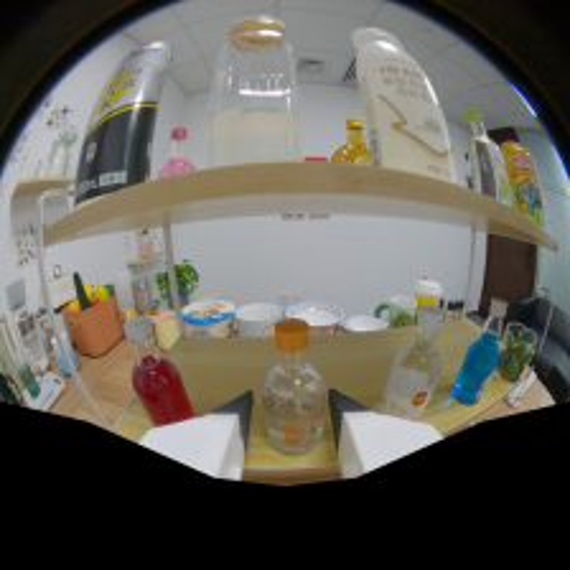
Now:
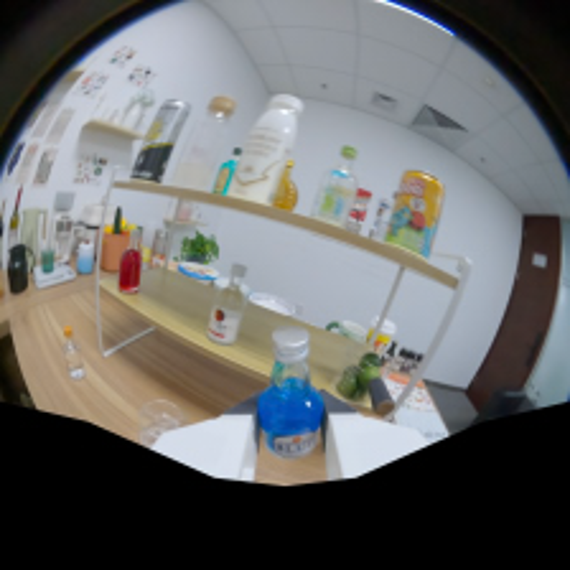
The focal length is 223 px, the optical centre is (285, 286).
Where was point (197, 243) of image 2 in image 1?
[172, 274]
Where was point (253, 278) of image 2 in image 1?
[239, 286]
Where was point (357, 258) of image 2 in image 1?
[336, 226]
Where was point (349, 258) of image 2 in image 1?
[328, 229]
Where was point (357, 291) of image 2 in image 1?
[347, 259]
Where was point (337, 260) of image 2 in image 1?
[317, 236]
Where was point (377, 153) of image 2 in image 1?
[319, 118]
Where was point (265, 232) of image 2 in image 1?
[234, 235]
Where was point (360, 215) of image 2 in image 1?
hidden
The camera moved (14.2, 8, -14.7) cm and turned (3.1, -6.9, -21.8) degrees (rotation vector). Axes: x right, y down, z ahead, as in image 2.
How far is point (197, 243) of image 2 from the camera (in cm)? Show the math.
Match in image 1: (172, 274)
Lens distortion: too large to triangulate
Estimated depth: about 143.6 cm
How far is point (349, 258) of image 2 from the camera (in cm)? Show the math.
Match in image 1: (328, 229)
Lens distortion: small
Corrected for the turn = (328, 229) rotated by (-3.1, 6.9, 21.8) degrees = (372, 265)
Disparity in x = 372 - 349 = 23 px
Pixels from centre = 372 - 285 = 87 px
Depth = (focal length * move right - pixels from centre * move ahead) / disparity = (223 * 14.2 - 87 * (-14.7)) / 23 = (3166.6 - (-1278.9)) / 23 = 4445.5 / 23 = 193.3 cm
